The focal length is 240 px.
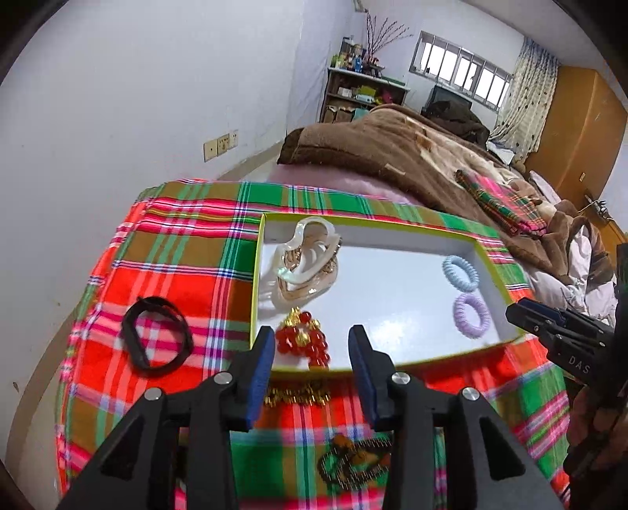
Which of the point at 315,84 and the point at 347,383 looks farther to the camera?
the point at 315,84

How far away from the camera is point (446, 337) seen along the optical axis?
0.656 ft

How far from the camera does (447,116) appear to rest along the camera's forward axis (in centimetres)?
155.8

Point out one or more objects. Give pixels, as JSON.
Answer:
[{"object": "blue coil hair tie", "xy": [460, 273]}, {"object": "purple coil hair tie", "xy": [471, 316]}, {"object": "gold chain", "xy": [298, 396]}, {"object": "black band", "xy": [157, 337]}]

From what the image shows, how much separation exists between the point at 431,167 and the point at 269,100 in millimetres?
1087

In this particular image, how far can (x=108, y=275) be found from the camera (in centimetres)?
17.9

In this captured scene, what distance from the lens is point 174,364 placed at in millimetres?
143

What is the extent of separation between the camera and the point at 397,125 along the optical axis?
666mm

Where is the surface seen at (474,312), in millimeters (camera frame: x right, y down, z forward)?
(186, 48, 224)

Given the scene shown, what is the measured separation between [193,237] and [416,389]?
24.1 centimetres

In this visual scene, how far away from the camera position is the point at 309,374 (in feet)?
0.466

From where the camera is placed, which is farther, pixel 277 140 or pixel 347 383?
pixel 277 140

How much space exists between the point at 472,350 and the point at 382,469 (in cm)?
11.5

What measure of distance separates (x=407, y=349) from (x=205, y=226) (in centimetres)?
24.0

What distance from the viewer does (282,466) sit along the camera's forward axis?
0.385ft

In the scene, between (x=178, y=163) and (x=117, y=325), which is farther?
(x=178, y=163)

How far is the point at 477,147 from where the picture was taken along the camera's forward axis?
1.252 meters

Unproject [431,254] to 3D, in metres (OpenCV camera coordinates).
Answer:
(0.154, -0.020, 0.276)
